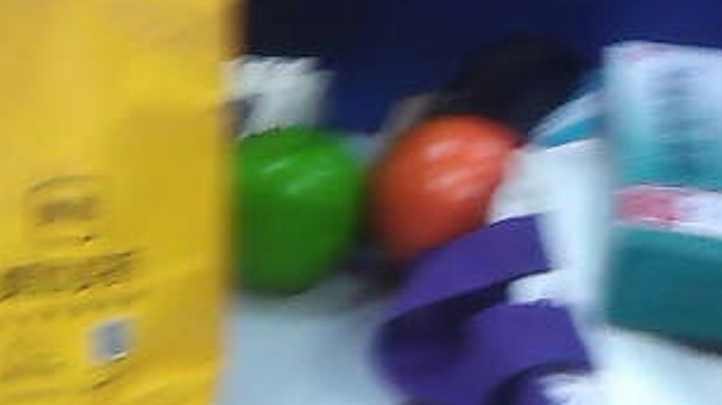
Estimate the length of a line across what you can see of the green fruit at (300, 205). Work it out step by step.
Physical span ≈ 8.0 cm
Opposite edges: (300, 126), (300, 290)
Apparent span = 290 - 126 = 164 px
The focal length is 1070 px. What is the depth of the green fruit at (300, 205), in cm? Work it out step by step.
Depth = focal length * physical span / apparent span = 1070 * 8.0 / 164 = 52.2 cm
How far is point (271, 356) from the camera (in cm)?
48.0
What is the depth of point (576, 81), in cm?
59.6
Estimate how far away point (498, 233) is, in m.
0.414
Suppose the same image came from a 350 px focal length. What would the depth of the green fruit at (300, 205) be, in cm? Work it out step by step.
Depth = focal length * physical span / apparent span = 350 * 8.0 / 164 = 17.1 cm
